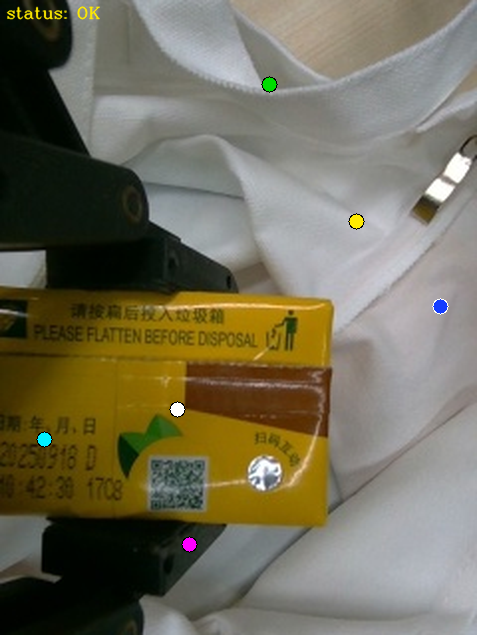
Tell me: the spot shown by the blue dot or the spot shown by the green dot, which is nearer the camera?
the spot shown by the green dot

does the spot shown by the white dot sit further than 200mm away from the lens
no

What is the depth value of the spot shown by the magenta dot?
73mm

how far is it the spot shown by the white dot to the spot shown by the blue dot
132mm

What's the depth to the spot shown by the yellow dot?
163mm

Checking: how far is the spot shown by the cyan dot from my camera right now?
71mm

